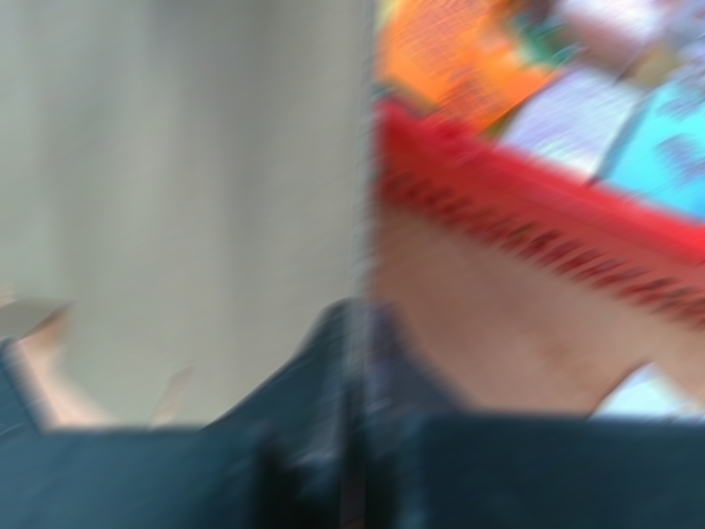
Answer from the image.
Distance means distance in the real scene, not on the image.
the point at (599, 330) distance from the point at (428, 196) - 187 millimetres.
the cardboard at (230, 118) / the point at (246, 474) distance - 276 millimetres.
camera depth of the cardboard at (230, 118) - 294 millimetres.
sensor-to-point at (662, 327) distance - 487 millimetres.
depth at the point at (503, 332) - 495 millimetres.
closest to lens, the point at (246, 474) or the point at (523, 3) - The point at (246, 474).
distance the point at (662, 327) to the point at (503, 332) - 126 millimetres.
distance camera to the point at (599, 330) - 491 millimetres.
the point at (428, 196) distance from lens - 426 millimetres.
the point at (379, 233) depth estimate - 519 millimetres.
